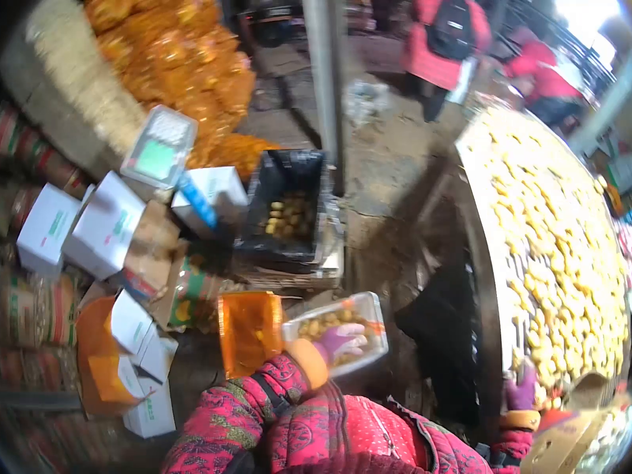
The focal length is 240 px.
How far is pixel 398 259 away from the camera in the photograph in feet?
4.44

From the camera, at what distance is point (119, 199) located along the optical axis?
857 mm

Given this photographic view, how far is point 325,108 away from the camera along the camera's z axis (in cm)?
86.8

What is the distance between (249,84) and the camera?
1818 mm

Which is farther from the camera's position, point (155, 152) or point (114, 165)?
point (114, 165)

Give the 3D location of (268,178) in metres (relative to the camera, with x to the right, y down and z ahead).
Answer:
(-0.180, -0.224, 0.898)

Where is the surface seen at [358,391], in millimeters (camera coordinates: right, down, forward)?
(239, 886, 1181)

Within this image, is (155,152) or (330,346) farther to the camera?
(155,152)

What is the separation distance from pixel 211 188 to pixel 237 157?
380 millimetres

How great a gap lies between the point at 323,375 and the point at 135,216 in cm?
109.4

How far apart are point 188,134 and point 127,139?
1.884ft

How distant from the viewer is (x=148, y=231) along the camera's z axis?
3.407 ft

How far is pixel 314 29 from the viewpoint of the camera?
544 millimetres

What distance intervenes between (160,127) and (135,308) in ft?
3.09

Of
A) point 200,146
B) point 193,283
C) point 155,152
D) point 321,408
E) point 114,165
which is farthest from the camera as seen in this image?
point 200,146

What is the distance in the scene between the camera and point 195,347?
4.079 feet

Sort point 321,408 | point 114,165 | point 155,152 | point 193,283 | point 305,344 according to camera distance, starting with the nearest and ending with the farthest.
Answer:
point 321,408 → point 305,344 → point 155,152 → point 114,165 → point 193,283

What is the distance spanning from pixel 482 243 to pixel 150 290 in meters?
1.40

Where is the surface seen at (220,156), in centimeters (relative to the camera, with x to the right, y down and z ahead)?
(-60.5, -50.7, 139.9)

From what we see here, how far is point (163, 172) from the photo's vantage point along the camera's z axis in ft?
1.61

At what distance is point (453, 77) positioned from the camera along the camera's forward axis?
1.30 metres

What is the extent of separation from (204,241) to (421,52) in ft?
5.91

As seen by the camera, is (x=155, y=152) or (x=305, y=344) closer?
(x=305, y=344)
